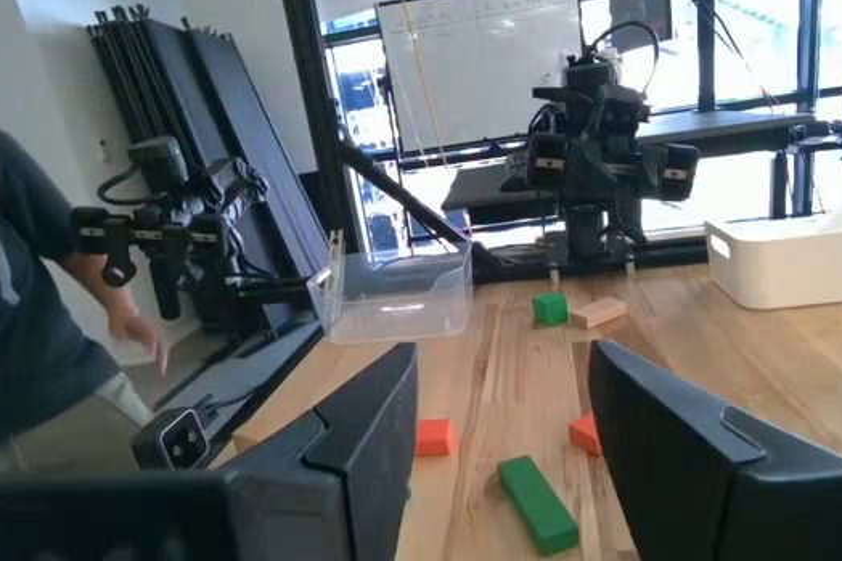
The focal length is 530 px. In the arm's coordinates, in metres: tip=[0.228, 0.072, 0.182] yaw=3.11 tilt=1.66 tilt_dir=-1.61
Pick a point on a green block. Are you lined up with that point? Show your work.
Green block: pixel (551, 526)
Spot straight below the gripper: below the picture
Error right in the picture ≈ 0.017 m
Error up in the picture ≈ 0.161 m
Picture right, in the arm's axes = (cos(yaw), sin(yaw)) = (cos(3.11), sin(3.11)) = (-1.000, 0.032)
Picture up, in the arm's axes = (-sin(yaw), cos(yaw)) = (-0.032, -1.000)
Move = error right × picture right + error up × picture up = 0.017 × (-1.000, 0.032) + 0.161 × (-0.032, -1.000) = (-0.022, -0.160) m
Target = tip + move = (0.228, 0.072) + (-0.022, -0.160) = (0.206, -0.088) m
Distance to move = √((-0.022)² + (-0.160)²) = 0.162 m
Lined up (within 0.02 m)? 0.162 ≥ 0.02, so no
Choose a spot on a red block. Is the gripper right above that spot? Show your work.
Red block: pixel (434, 429)
Spot straight below the gripper: below the picture
Error right in the picture ≈ -0.060 m
Error up in the picture ≈ 0.272 m
Picture right, in the arm's axes = (cos(yaw), sin(yaw)) = (cos(3.11), sin(3.11)) = (-1.000, 0.032)
Picture up, in the arm's axes = (-sin(yaw), cos(yaw)) = (-0.032, -1.000)
Move = error right × picture right + error up × picture up = -0.060 × (-1.000, 0.032) + 0.272 × (-0.032, -1.000) = (0.051, -0.274) m
Target = tip + move = (0.228, 0.072) + (0.051, -0.274) = (0.279, -0.202) m
Distance to move = √(0.051² + (-0.274)²) = 0.279 m
Lined up (within 0.02 m)? 0.279 ≥ 0.02, so no
